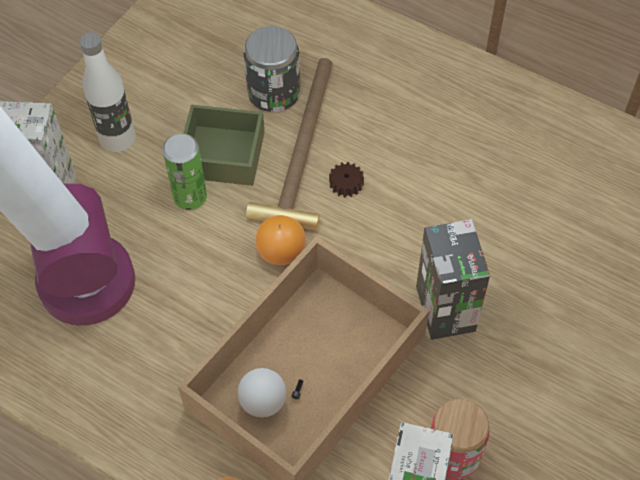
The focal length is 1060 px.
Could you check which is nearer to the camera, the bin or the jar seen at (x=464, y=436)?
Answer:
the jar
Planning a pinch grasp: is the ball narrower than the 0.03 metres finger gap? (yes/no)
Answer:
no
